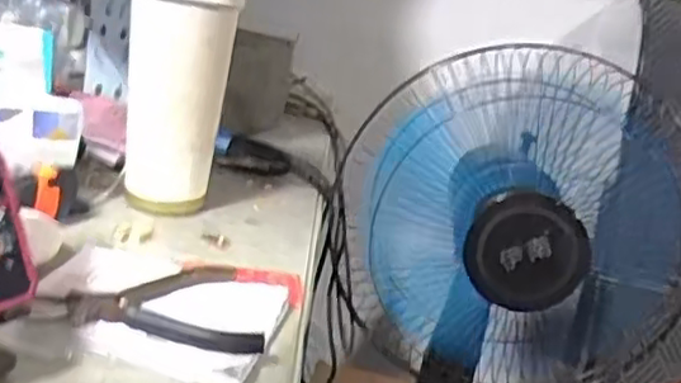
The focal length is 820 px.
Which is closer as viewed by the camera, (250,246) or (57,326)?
(57,326)

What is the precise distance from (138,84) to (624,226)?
0.483 metres

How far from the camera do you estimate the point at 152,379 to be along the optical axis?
42.4 centimetres

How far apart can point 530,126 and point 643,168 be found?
114 mm

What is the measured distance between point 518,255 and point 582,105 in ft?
0.534

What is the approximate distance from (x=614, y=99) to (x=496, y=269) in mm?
191

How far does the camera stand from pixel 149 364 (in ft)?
1.425

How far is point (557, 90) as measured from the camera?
74.3 centimetres

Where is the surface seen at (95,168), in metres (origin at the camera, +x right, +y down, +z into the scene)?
(-0.214, -0.020, 0.700)

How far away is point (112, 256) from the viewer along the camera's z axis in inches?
21.04

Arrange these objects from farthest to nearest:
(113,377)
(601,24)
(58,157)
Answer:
(601,24) > (58,157) > (113,377)

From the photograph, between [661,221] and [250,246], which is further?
[661,221]

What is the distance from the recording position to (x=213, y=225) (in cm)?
62.5

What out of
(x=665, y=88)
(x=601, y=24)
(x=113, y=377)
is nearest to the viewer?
(x=113, y=377)

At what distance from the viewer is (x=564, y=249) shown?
0.698m

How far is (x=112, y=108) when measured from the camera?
29.77 inches

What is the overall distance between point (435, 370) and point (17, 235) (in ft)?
1.530

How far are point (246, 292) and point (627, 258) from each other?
449 mm

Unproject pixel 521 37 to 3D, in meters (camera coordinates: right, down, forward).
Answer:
(0.367, -0.313, 1.672)

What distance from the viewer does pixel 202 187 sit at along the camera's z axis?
653 millimetres

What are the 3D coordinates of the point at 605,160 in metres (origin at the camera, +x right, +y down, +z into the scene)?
(0.246, -0.029, 0.778)

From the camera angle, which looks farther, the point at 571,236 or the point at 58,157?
the point at 571,236

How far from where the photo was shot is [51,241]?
0.533m
